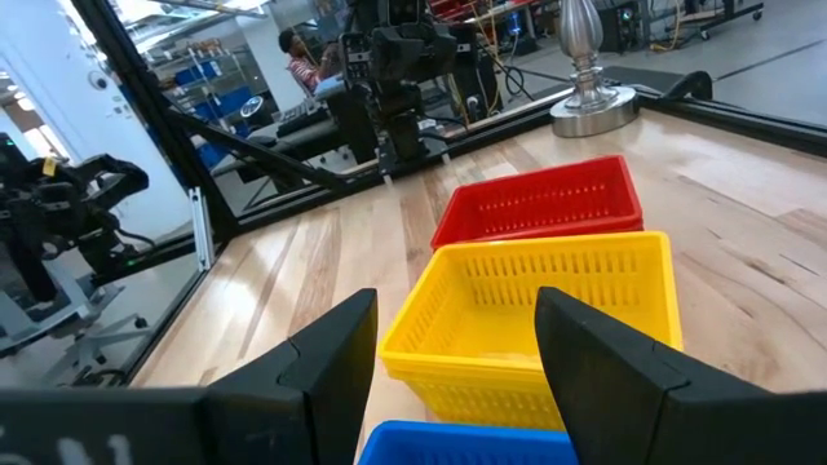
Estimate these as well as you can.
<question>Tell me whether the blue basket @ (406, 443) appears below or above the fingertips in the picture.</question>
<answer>below</answer>
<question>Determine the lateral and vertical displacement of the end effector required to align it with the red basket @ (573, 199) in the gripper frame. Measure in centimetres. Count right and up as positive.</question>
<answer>13.7, -5.0</answer>
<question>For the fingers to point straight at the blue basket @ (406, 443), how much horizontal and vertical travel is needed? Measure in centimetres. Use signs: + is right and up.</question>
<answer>-1.4, -9.8</answer>
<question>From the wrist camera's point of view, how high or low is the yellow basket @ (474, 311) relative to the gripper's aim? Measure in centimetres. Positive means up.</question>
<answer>-12.0</answer>
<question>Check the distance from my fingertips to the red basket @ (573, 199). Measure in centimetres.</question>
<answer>31.4</answer>
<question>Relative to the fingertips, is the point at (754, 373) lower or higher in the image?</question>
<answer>lower</answer>
